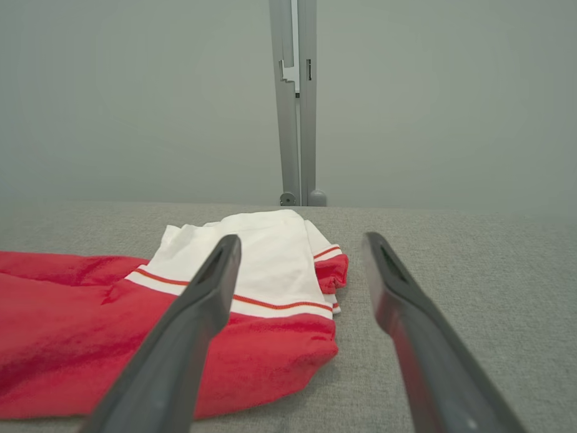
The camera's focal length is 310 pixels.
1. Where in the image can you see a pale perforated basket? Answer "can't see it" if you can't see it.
can't see it
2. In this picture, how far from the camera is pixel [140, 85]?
61.5 centimeters
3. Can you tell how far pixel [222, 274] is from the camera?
8.9 centimeters
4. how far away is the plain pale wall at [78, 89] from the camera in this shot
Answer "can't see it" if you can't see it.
63.7 centimeters
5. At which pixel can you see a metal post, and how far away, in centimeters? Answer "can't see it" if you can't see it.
[288, 100], 59.7 centimeters
